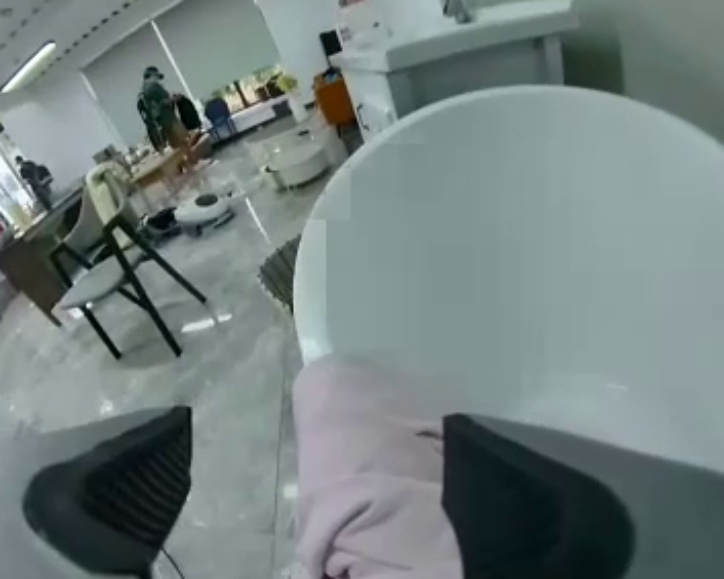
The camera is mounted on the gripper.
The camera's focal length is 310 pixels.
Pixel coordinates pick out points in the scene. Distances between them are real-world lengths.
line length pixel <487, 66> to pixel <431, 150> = 0.34 m
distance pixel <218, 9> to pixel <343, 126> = 3.58 m
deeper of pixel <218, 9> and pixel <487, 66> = Pixel <218, 9>
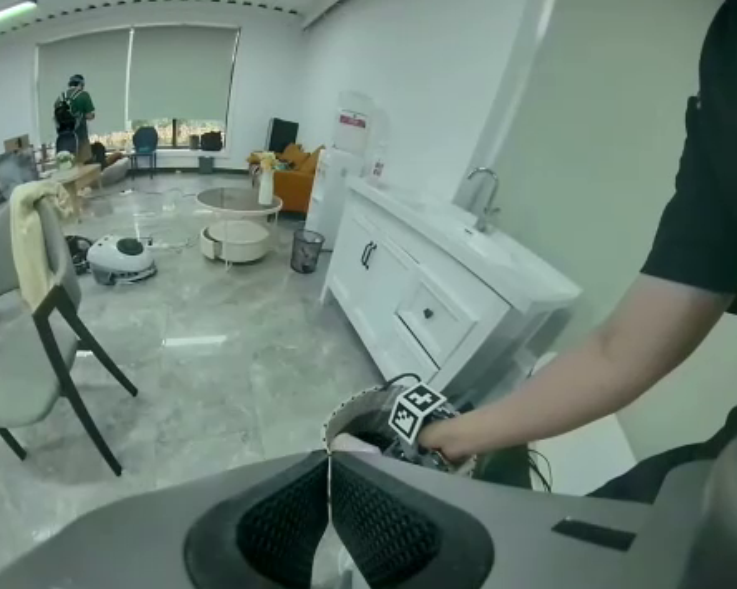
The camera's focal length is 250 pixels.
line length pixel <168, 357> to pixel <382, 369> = 1.03 m
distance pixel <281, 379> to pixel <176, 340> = 0.59 m
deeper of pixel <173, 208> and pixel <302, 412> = Pixel <173, 208>
